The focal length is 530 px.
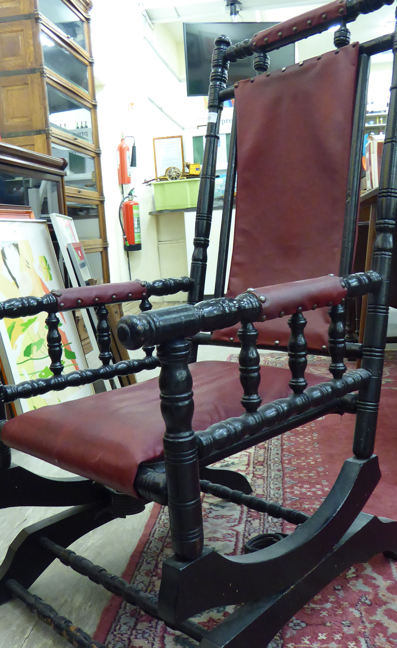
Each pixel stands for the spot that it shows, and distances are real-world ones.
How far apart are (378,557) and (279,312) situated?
2.20 feet

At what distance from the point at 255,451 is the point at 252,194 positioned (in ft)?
2.90

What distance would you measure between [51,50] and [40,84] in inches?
14.3

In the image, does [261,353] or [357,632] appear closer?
[357,632]

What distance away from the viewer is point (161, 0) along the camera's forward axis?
6.20m

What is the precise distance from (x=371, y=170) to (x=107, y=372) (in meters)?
2.89

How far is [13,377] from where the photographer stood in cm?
184

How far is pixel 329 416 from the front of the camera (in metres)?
2.01

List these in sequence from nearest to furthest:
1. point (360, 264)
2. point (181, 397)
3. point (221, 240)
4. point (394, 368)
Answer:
point (181, 397)
point (221, 240)
point (394, 368)
point (360, 264)

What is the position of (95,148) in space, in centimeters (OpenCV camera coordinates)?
(-80, -135, 415)

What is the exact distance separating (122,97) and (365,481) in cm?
545

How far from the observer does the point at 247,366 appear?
2.27ft

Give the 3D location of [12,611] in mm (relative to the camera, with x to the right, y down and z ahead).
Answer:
(-354, 546, 966)

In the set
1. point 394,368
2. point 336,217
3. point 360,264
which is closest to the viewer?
point 336,217

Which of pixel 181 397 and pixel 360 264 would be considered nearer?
pixel 181 397

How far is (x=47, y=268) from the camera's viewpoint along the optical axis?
2.23 metres

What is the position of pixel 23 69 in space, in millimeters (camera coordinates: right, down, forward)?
(-1044, -1509, 3208)

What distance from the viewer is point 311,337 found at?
1046mm

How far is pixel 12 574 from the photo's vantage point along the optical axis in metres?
0.98

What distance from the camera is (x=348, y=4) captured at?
1071mm

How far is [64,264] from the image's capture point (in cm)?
234

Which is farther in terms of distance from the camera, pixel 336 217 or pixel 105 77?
pixel 105 77

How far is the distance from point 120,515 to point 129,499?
74 mm
